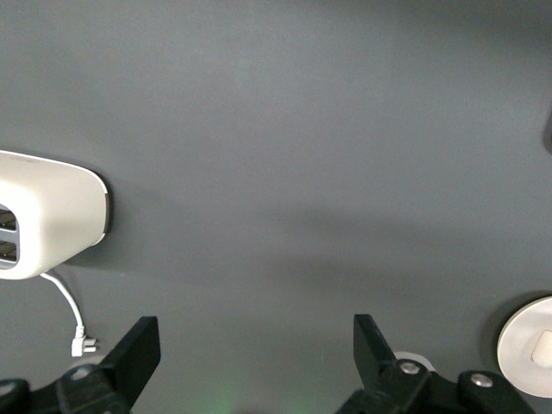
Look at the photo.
Operator: Looking at this photo, what's the depth of the spot at pixel x=498, y=285? Tell me briefly.
Robot: Looks like 55.7 cm.
Operator: When you look at this picture and think about how far things are from the camera, which would you say is nearer, the spot at pixel x=460, y=309 or the spot at pixel x=243, y=57? Answer in a sentence.
Robot: The spot at pixel x=243, y=57 is the nearer one.
Operator: How far back from the lens is the spot at pixel x=166, y=233? Tell me briefly.
Robot: About 56.5 cm.
Operator: How far is the spot at pixel x=308, y=282 from where the picture was taken? Answer in a sentence.
Robot: The camera is 57.4 cm from the spot at pixel x=308, y=282.
Operator: Compute the depth of the spot at pixel x=209, y=373 in camera coordinates. Answer in a sentence.
Robot: The spot at pixel x=209, y=373 sits about 63.3 cm away.
